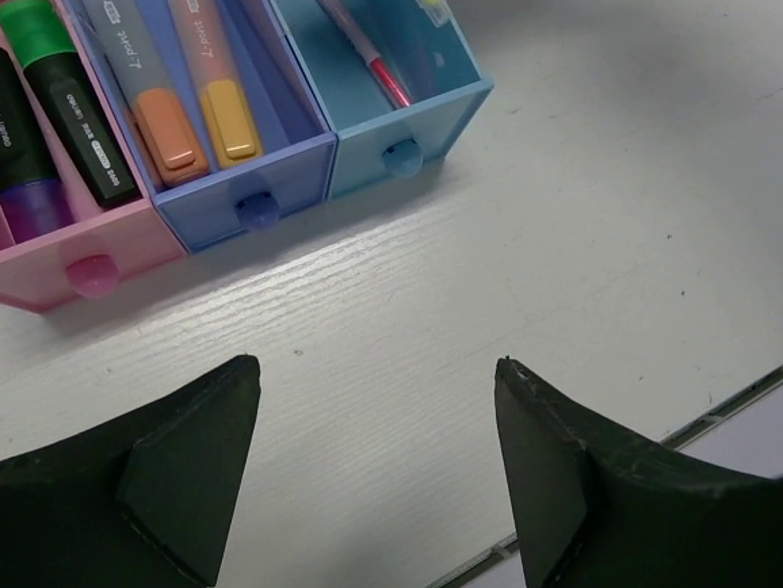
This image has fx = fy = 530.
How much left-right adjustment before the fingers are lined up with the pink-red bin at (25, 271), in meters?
About 0.132 m to the left, I think.

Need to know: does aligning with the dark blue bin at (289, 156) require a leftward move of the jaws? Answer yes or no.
Yes.

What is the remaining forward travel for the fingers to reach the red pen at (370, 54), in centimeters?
Estimated 21.0 cm.

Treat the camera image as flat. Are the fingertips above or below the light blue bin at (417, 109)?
The fingertips appear below the light blue bin at (417, 109) in the camera image.

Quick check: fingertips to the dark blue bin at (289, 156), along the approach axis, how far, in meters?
0.093 m in the pointing direction.

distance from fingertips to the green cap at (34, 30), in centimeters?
About 24.3 cm from the green cap at (34, 30).

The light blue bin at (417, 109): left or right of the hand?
My answer: right.

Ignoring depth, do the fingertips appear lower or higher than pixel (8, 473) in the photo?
The fingertips are higher in the photo.

